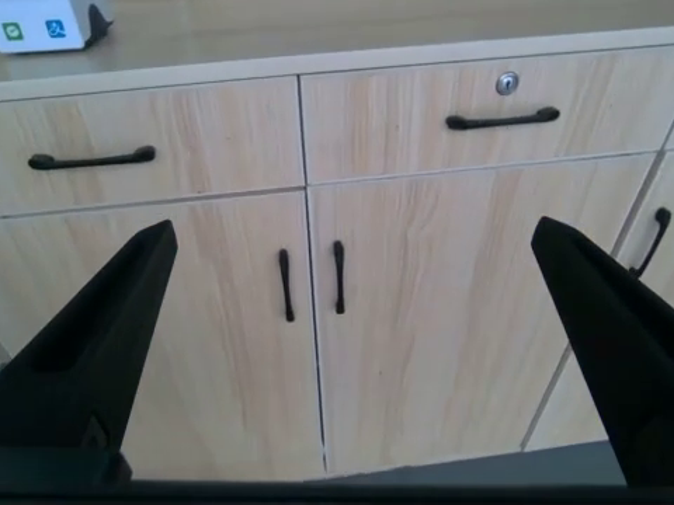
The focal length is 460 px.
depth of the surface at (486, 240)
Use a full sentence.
Along the camera's viewing axis, the surface at (486, 240) is 66.7cm out.
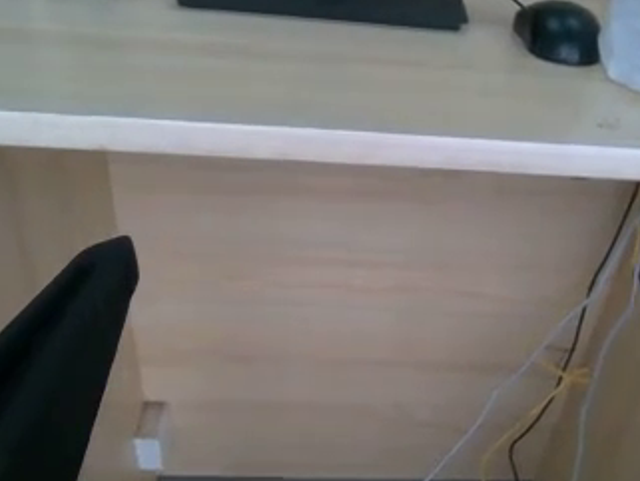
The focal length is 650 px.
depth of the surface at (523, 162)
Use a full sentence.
Along the camera's viewing axis, the surface at (523, 162) is 33.9cm out.
